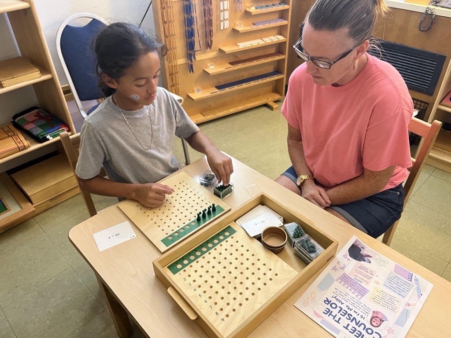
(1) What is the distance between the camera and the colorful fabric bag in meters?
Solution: 2.17
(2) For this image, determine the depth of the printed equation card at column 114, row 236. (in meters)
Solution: 1.21
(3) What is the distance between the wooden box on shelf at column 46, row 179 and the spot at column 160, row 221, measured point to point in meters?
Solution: 1.23
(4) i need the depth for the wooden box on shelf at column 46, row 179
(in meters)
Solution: 2.23
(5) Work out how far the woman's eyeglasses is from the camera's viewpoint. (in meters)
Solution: 1.22
